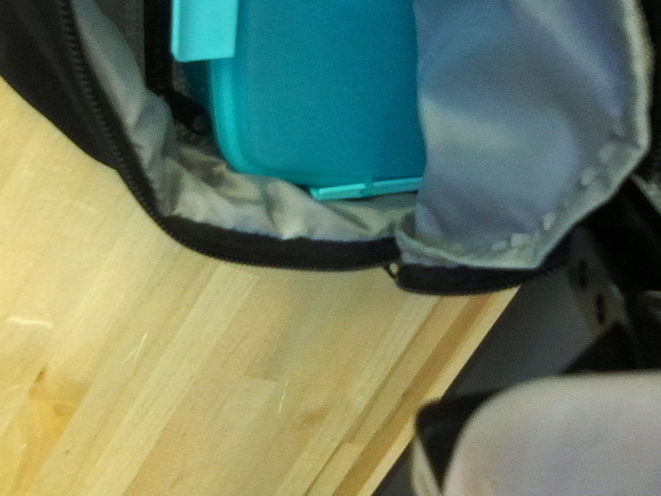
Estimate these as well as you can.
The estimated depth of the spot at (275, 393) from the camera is 44 cm.
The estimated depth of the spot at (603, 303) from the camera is 13 cm.
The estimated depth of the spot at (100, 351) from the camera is 36 cm.
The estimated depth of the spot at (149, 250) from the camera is 34 cm.
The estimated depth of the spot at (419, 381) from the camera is 51 cm.
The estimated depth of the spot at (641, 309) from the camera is 11 cm.
